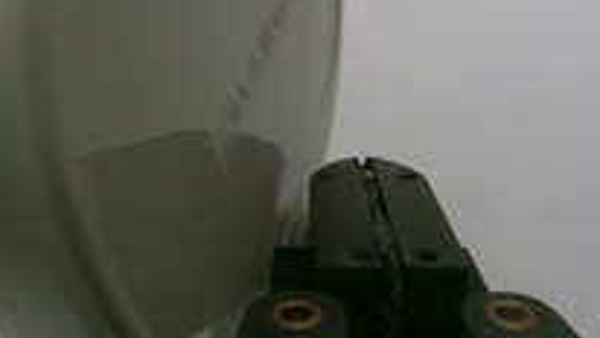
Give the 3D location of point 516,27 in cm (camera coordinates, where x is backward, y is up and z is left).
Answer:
(-27.5, 6.2, -9.5)

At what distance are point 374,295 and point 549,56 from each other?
8.37 inches

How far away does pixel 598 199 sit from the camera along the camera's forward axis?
22.0cm

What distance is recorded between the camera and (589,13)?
276 millimetres

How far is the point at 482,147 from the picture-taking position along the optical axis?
0.238 m

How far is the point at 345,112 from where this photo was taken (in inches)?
9.99

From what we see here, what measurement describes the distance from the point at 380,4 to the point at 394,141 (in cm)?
8.1

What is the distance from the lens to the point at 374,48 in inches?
10.78

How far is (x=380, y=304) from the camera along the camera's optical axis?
83 millimetres

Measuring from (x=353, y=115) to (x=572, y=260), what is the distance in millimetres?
97

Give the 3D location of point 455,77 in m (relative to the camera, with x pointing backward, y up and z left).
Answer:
(-0.260, 0.038, -0.064)

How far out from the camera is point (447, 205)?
224 mm

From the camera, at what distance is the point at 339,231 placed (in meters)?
0.092

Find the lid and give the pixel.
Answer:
(85, 74)
